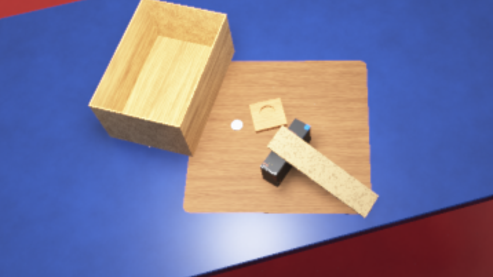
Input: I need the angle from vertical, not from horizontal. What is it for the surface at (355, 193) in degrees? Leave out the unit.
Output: 71
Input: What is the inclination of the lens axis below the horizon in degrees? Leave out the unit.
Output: 62
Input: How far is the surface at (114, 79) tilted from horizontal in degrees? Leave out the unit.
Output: 90
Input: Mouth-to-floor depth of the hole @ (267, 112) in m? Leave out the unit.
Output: 0.006
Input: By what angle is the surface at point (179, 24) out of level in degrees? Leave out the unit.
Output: 90
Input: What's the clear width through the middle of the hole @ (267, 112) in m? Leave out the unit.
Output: 0.031
